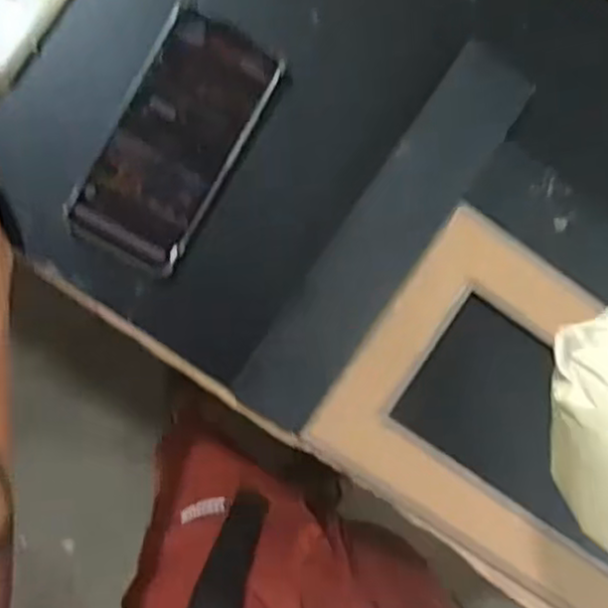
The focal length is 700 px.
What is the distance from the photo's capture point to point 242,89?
445mm

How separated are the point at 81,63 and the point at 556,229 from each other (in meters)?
0.33

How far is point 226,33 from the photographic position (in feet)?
1.44

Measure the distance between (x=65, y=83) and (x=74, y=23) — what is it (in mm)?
40

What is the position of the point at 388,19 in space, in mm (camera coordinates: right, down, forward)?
(56, -191, 473)

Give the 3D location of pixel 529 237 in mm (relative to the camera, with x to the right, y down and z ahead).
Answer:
(153, -45, 483)

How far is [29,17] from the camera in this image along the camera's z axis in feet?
1.43

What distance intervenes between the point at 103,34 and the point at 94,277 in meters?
0.16

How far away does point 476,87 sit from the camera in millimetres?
471

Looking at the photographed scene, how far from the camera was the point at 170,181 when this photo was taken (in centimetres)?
44.9

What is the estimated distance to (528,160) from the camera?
1.568 ft

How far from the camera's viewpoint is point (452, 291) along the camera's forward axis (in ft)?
1.58

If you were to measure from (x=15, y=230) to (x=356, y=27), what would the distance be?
260mm

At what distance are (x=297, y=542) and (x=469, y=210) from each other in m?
0.33

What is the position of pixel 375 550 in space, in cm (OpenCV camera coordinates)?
(7.7, 27.2, 77.5)

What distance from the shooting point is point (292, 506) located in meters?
0.67

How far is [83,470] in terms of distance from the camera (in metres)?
1.31
